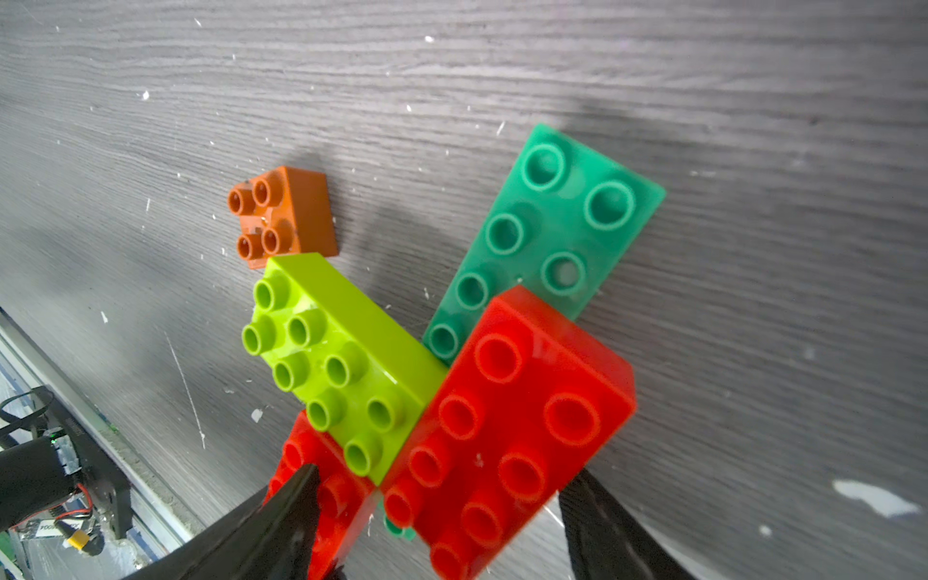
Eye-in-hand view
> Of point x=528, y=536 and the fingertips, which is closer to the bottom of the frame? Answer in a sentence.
Point x=528, y=536 is closer to the bottom edge than the fingertips.
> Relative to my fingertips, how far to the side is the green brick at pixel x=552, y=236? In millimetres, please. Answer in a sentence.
Lining my fingers up with the green brick at pixel x=552, y=236 takes a sideways move of 24 mm to the right.
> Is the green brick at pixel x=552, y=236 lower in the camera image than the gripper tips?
No.
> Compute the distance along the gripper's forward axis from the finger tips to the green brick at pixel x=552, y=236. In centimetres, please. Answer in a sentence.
The axial distance from the jaws to the green brick at pixel x=552, y=236 is 1.1 cm.
